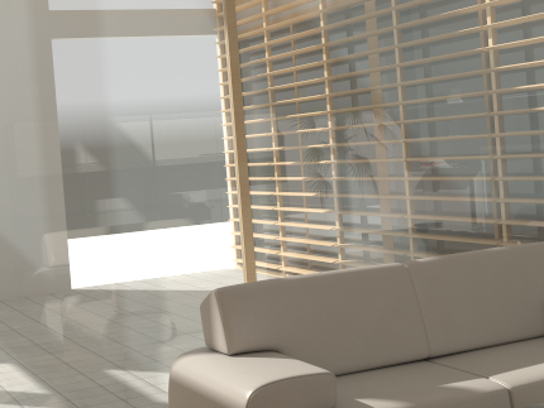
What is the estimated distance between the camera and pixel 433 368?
4.70 metres

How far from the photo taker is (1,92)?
5124 millimetres

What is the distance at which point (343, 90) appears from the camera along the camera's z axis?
5.72 meters

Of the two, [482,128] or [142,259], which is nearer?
[142,259]

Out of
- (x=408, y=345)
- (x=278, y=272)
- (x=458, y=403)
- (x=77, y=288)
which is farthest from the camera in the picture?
(x=278, y=272)

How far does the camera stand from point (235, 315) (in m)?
4.62

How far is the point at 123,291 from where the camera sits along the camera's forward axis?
17.5 ft

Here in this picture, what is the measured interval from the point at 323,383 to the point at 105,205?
1.64 m

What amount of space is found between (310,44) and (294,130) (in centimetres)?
44

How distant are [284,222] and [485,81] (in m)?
1.41

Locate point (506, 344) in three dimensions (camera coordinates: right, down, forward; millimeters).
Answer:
(1060, 638, 5026)

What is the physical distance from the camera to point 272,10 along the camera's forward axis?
18.3 ft

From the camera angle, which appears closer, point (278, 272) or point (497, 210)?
point (278, 272)

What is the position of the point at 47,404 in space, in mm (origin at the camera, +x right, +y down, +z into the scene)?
(-987, 893, 5231)

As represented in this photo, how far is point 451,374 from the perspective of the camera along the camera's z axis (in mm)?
4550

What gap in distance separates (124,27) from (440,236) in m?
1.98

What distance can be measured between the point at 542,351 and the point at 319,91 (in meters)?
1.77

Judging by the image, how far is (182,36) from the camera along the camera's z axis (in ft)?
17.8

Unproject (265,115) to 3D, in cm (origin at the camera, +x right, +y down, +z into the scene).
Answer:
(-3, -44, 556)

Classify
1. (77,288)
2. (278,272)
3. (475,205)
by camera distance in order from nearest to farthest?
(77,288)
(278,272)
(475,205)

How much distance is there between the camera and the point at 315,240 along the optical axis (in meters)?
5.68

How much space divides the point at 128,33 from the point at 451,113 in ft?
5.81
